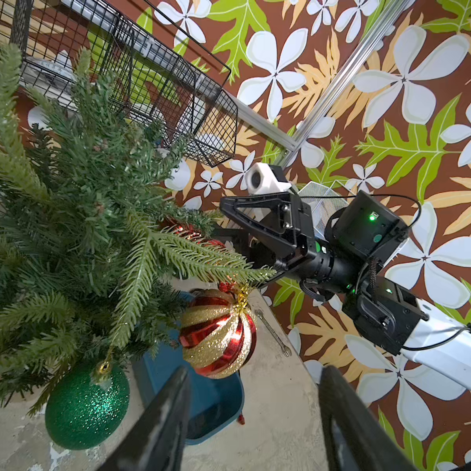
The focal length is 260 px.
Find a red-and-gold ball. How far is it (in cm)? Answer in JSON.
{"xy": [217, 332], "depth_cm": 21.7}
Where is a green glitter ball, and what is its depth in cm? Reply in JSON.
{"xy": [86, 408], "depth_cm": 18.9}
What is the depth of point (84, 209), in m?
0.172
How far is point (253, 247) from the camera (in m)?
0.314
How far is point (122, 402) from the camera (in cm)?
20.5
